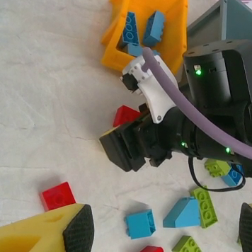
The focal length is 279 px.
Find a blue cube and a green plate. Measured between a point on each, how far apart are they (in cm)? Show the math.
Blue cube: at (141, 224), depth ≈ 37.4 cm
Green plate: at (205, 205), depth ≈ 46.7 cm
Difference in the image plane ≈ 10.1 cm
Depth difference = 46.7 - 37.4 = 9.3 cm
Total distance = √(difference in the image plane² + depth difference²) = √(10.1² + 9.3²) = 13.7 cm
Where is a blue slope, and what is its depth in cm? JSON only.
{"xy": [182, 213], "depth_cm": 41.0}
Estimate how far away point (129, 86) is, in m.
0.327
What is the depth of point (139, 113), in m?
0.428
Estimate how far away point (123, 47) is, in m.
0.458
